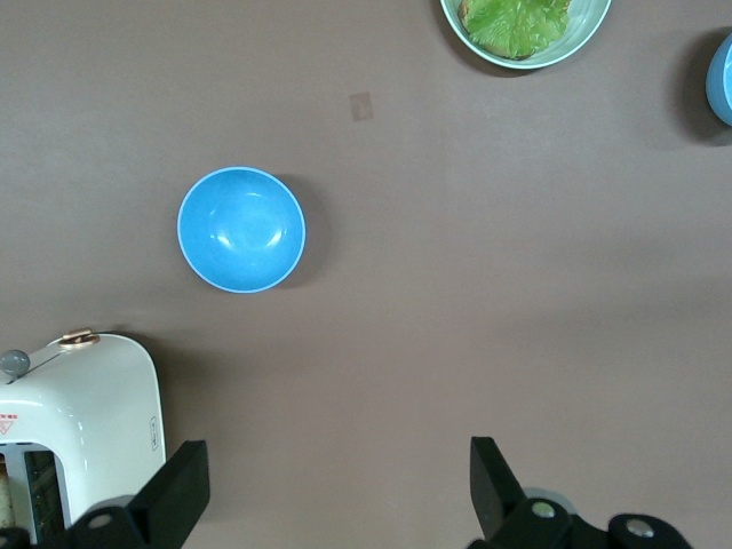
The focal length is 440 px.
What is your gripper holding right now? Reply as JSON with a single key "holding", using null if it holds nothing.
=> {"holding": null}
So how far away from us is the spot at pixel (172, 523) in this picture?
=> About 4.8 inches.
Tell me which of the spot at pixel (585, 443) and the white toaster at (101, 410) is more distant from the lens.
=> The spot at pixel (585, 443).
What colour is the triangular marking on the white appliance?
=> The triangular marking is red.
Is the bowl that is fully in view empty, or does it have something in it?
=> It is empty.
